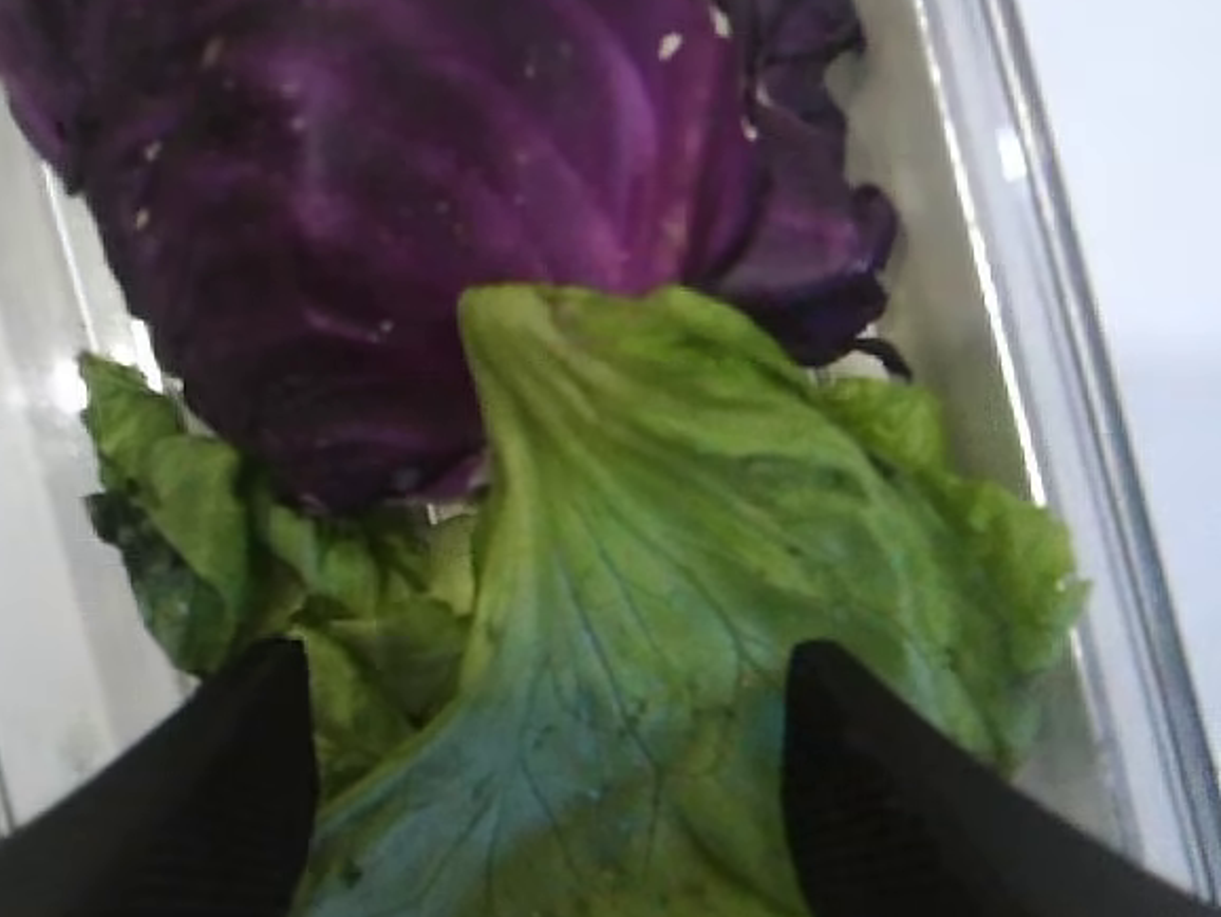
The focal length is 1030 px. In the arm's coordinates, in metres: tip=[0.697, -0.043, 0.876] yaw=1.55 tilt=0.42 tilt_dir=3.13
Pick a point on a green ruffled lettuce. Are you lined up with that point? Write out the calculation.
Green ruffled lettuce: at (715, 594)
Spot straight below the gripper: (549, 696)
Error right in the picture ≈ 0.022 m
Error up in the picture ≈ 0.012 m
Picture right, in the arm's axes = (cos(yaw), sin(yaw)) = (cos(1.55), sin(1.55)) = (0.021, 1.000)
Picture up, in the arm's axes = (-sin(yaw), cos(yaw)) = (-1.000, 0.021)
Move = error right * picture right + error up * picture up = 0.022 * (0.021, 1.000) + 0.012 * (-1.000, 0.021) = (-0.012, 0.022) m
Target = tip + move = (0.697, -0.043) + (-0.012, 0.022) = (0.685, -0.021) m
Distance to move = sqrt((-0.012)^2 + 0.022^2) = 0.025 m
Lined up (within 0.02 m)? 0.025 >= 0.02, so no
